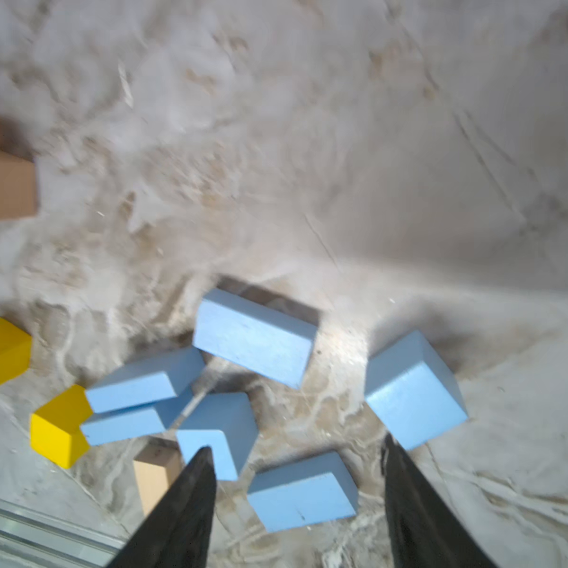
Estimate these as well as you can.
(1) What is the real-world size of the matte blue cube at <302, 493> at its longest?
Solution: 0.062 m
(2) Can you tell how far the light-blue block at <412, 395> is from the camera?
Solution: 0.129 m
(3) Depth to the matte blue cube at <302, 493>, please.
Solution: 0.178 m
